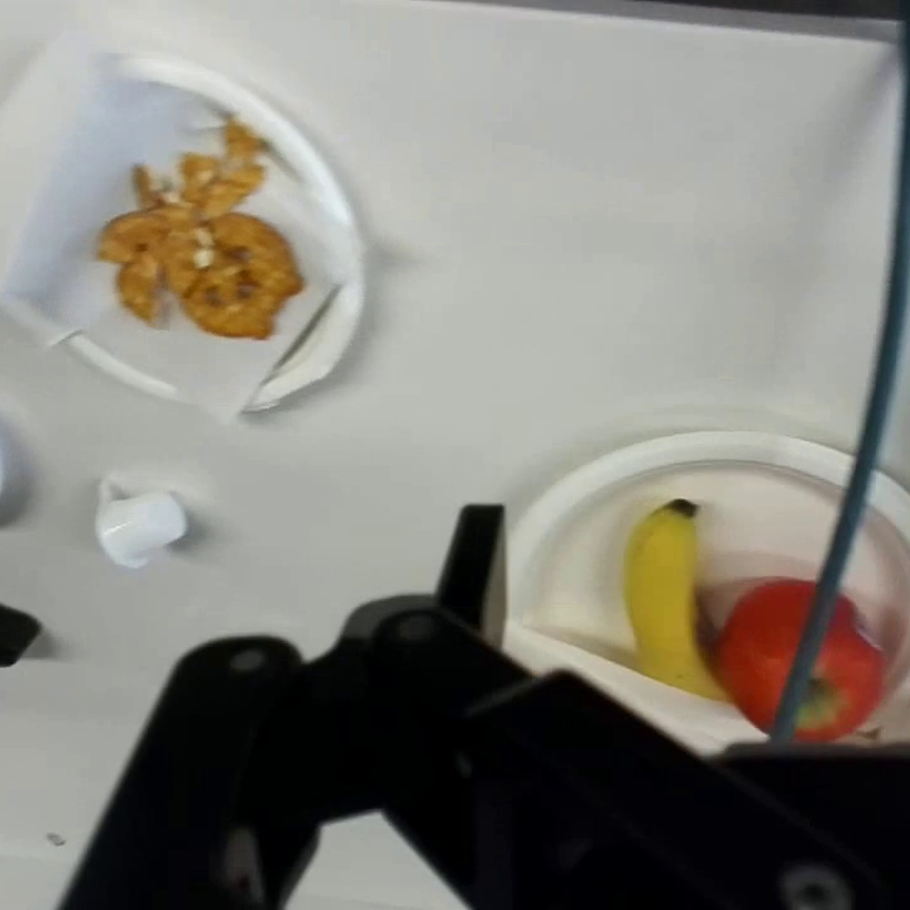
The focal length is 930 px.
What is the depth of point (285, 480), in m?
0.46
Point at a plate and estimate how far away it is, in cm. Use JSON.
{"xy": [311, 362], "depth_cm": 40.8}
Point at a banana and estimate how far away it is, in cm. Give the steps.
Pixel: (659, 558)
Endpoints: (628, 611), (695, 600)
Size in pixels = sqrt((695 - 628)**2 + (611 - 600)**2) = 68 px
True size ~ 3.3 cm
Distance = focal length * true size / size in pixels = 930 * 3.3 / 68 = 45.1 cm
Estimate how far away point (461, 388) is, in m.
0.42
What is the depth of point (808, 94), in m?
0.34
